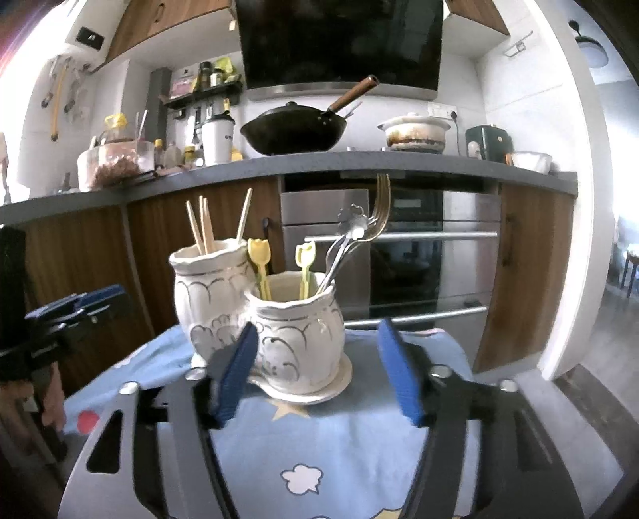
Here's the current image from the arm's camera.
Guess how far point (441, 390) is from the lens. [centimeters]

6.3 cm.

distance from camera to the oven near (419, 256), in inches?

22.8 in.

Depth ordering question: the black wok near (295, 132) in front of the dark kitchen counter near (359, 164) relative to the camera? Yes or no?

No.

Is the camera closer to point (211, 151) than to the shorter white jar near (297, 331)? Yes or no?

No.

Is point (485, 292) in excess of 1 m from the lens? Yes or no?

No.

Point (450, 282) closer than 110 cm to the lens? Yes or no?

Yes.

